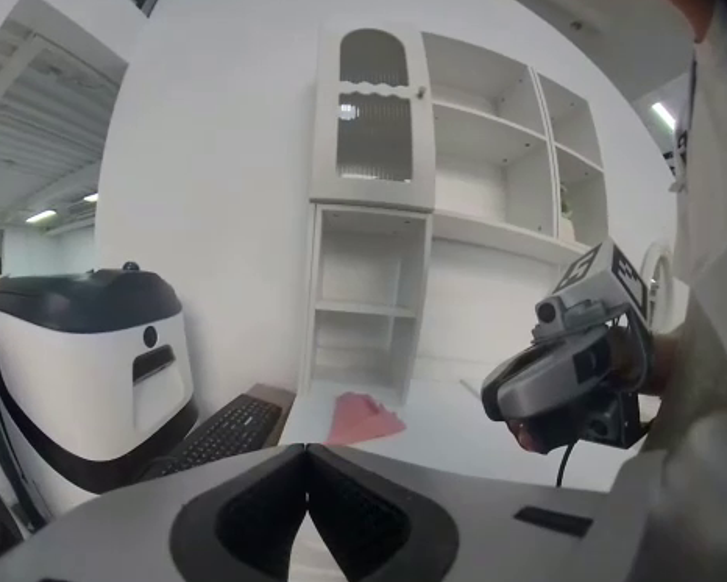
Query: What's the z-distance of the keyboard at (220, 431) from the camera? (Unit: meters) Round it. Answer in a sentence.
Result: It's 0.39m away.
Query: the depth at the spot at pixel (476, 420)? (Unit: meters) Round it. Answer in a sentence.
Result: It's about 0.55m away.
Query: camera to the spot at pixel (231, 289) distance pls
(Unit: meters) Round it. Tell me briefly.
Result: 0.71m, roughly.
